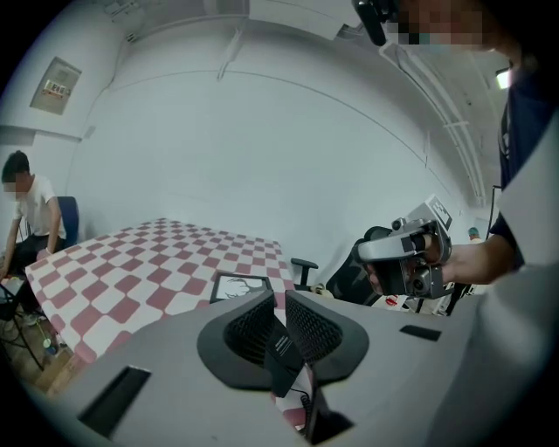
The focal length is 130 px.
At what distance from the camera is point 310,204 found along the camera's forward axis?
102.2 centimetres

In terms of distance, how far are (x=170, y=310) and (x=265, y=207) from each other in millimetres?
838

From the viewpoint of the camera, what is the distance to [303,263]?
1012mm

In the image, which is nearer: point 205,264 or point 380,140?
point 205,264

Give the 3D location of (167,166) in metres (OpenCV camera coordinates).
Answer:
(-0.895, -0.465, 0.821)

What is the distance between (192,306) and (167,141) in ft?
4.022

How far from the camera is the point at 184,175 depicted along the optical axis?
862mm

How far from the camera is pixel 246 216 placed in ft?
3.229

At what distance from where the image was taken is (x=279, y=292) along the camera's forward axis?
18.02 inches

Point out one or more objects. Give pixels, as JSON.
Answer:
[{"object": "handset", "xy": [284, 352]}]

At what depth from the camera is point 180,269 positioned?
16.43 inches

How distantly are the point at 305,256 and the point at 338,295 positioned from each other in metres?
0.414

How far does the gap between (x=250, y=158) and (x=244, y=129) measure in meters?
0.238

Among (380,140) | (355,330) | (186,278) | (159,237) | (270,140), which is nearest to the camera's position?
(355,330)

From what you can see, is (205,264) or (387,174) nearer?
(205,264)

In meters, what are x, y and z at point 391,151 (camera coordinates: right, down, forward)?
(1.172, -0.756, 1.016)

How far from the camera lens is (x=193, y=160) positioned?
0.848m

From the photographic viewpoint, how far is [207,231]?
0.884 metres
